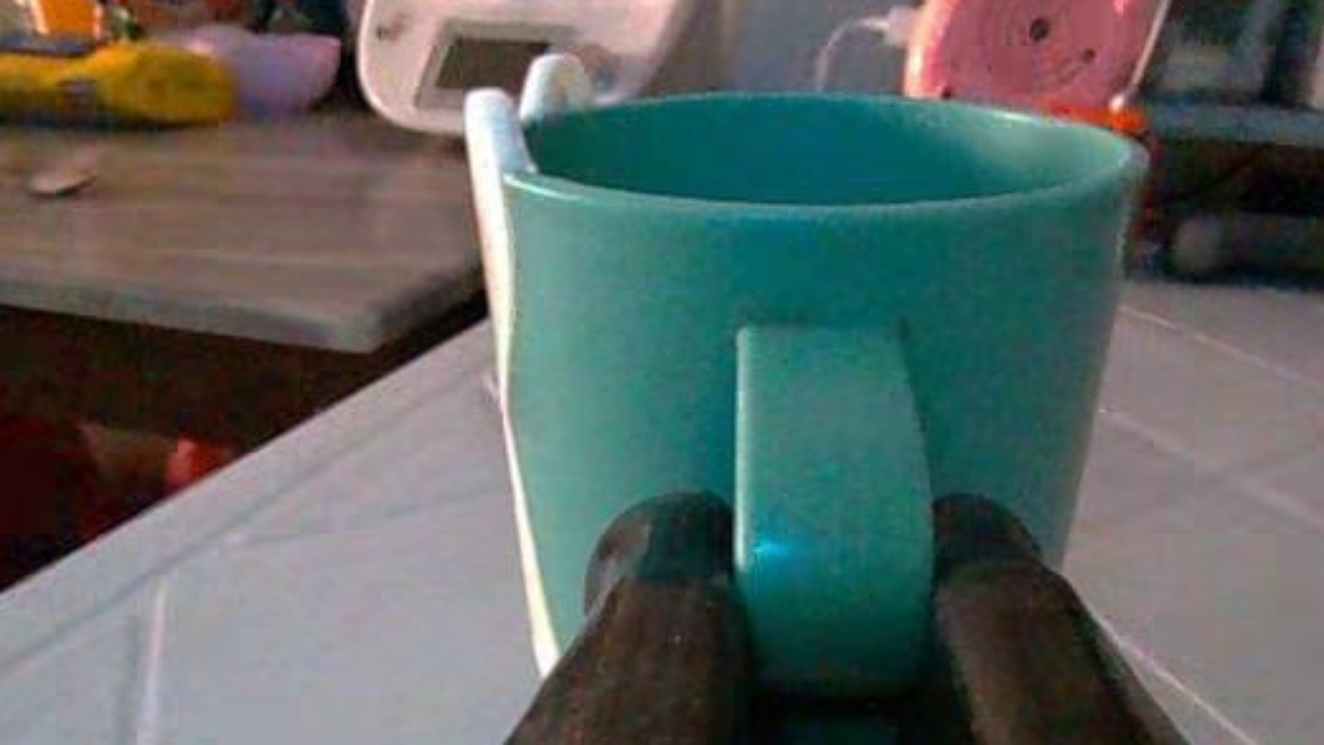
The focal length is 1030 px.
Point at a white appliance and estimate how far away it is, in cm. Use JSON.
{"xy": [448, 34], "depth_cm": 83.2}
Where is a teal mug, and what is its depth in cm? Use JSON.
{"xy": [822, 314], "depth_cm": 9.8}
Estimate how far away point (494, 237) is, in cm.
12.0
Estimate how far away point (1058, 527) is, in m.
0.137
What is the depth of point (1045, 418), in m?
0.121
